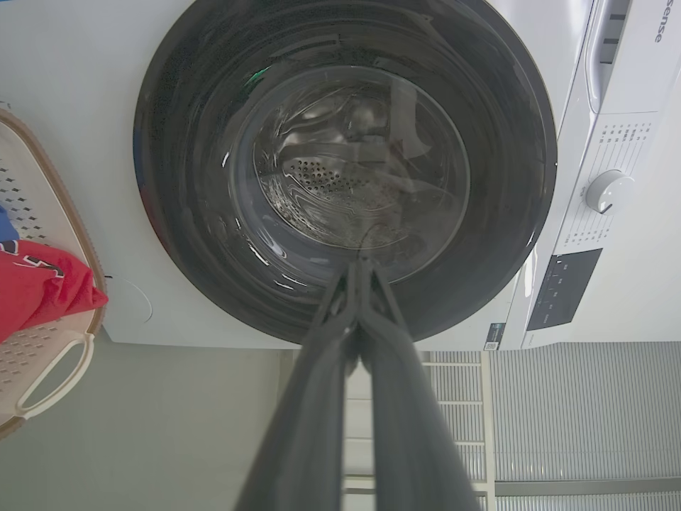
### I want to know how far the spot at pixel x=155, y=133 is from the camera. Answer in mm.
394 mm

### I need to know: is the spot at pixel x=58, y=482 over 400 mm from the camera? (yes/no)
Yes

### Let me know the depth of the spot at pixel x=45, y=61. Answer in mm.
401 mm

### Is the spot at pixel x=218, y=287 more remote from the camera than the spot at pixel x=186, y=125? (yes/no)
Yes

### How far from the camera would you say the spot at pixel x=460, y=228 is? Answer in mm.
446 mm

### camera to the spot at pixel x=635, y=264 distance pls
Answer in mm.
498 mm

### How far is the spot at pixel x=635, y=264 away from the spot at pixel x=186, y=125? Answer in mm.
661 mm

